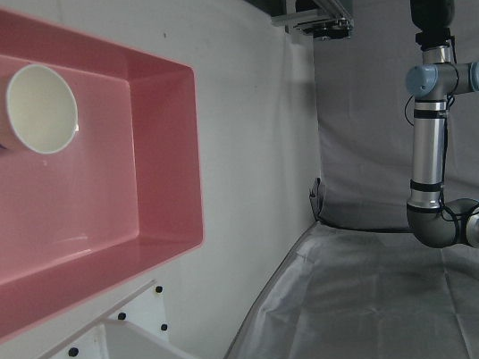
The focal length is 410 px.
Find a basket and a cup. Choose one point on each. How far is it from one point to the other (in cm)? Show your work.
Basket: pixel (169, 161), depth ≈ 57.1 cm
Cup: pixel (40, 121), depth ≈ 37.8 cm
Difference in the image plane ≈ 7.1 cm
Depth difference = 57.1 - 37.8 = 19.3 cm
Total distance = √(difference in the image plane² + depth difference²) = √(7.1² + 19.3²) = 20.6 cm
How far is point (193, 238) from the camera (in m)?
0.570
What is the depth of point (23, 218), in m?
0.421
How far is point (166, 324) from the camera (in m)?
0.632
